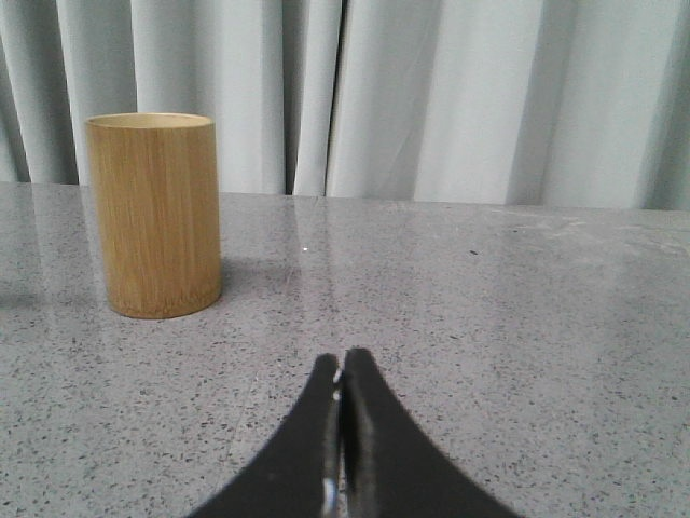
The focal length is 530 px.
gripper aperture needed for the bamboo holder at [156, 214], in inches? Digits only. 3.1
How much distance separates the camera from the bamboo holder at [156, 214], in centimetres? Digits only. 33.6
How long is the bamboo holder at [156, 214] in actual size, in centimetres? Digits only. 14.8
